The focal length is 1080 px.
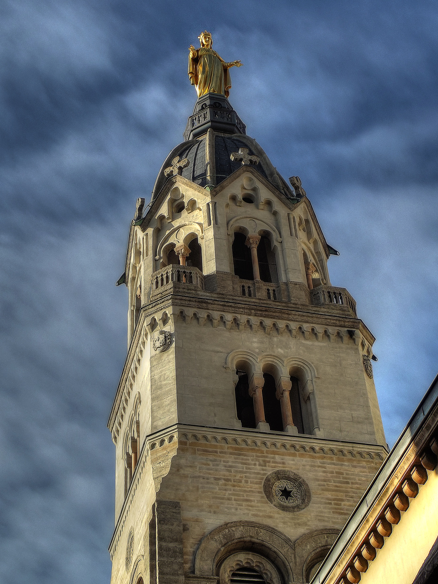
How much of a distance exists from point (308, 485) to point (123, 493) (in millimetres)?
7828

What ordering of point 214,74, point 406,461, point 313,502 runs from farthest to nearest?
point 214,74, point 313,502, point 406,461

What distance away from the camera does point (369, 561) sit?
64.1 ft

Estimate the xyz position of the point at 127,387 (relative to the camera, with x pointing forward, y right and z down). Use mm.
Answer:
(40745, -3439, 3572)

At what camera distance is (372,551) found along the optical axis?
19348mm

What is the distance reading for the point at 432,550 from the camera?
14.8 meters

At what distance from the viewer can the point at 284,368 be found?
37588mm

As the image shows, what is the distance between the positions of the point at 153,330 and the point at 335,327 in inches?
261

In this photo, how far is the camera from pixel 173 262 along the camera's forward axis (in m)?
43.1

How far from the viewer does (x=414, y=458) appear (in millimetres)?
17800

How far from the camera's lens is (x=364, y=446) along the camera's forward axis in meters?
35.7

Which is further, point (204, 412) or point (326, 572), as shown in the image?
point (204, 412)

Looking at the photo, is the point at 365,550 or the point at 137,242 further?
the point at 137,242

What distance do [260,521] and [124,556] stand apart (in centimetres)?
579

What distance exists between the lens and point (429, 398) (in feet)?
57.8

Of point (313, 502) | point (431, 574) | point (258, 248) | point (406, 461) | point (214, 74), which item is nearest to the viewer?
point (431, 574)

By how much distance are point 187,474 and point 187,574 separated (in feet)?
11.3

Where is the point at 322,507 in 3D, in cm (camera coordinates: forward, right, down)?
(3371, 320, 667)

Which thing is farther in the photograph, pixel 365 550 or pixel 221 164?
pixel 221 164

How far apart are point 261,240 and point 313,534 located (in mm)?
14365

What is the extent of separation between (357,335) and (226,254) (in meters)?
5.92

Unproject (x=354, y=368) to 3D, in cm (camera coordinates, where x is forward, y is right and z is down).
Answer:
(3836, 478, 269)

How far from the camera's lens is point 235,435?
3469cm
